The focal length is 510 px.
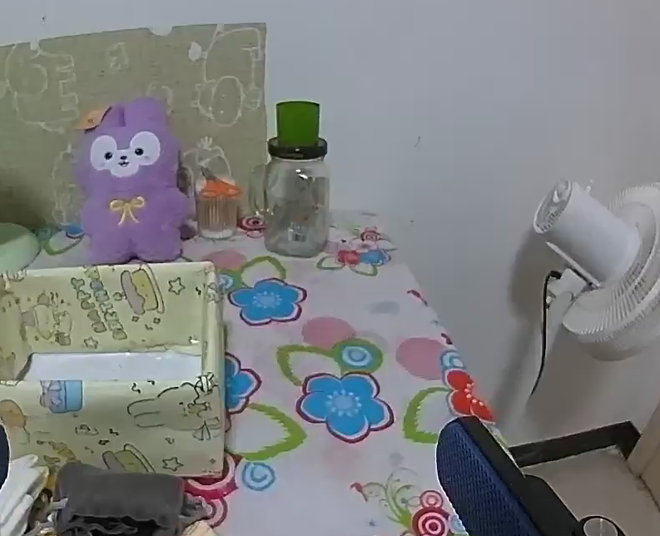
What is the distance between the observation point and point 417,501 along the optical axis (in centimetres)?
33.5

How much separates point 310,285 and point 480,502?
1.632ft

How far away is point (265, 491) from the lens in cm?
33.3

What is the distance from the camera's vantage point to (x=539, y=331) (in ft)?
3.228

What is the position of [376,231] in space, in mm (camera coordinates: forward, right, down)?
(721, 66, -50)

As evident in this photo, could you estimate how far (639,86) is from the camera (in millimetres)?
773

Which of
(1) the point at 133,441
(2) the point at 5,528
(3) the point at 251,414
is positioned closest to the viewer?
(2) the point at 5,528

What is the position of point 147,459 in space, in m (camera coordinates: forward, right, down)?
(0.310, -0.118, 0.129)

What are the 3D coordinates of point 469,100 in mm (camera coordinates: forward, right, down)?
(733, 220, -250)

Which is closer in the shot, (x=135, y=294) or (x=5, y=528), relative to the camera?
(x=5, y=528)

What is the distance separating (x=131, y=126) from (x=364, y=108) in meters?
0.325

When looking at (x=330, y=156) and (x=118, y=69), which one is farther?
(x=330, y=156)

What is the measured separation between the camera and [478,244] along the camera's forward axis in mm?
853

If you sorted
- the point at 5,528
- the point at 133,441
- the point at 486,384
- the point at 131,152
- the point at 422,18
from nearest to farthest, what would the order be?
the point at 5,528 < the point at 133,441 < the point at 131,152 < the point at 422,18 < the point at 486,384

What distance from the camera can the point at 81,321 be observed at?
408 mm

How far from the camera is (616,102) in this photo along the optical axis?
2.556 feet

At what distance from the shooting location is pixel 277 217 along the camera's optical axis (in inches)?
24.70

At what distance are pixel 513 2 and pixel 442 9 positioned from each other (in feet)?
0.406

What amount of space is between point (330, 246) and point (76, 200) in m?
0.380

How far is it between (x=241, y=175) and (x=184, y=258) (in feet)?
0.546

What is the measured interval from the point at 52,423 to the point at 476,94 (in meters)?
0.705

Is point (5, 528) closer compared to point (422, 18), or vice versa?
point (5, 528)

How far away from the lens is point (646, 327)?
61.4 cm
